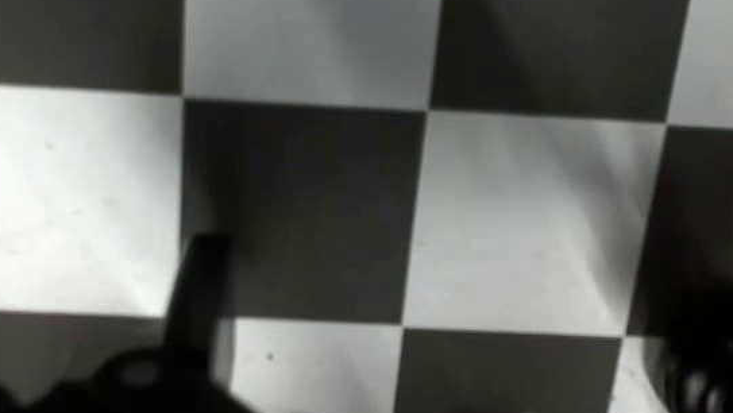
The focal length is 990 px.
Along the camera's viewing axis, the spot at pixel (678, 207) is 17.2 centimetres out.
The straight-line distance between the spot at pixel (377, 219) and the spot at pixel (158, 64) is 4.5 centimetres.
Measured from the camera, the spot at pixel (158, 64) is 15.8 centimetres away.
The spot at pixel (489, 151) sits 16.7 centimetres from the camera.
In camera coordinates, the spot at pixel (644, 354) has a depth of 18.2 centimetres.
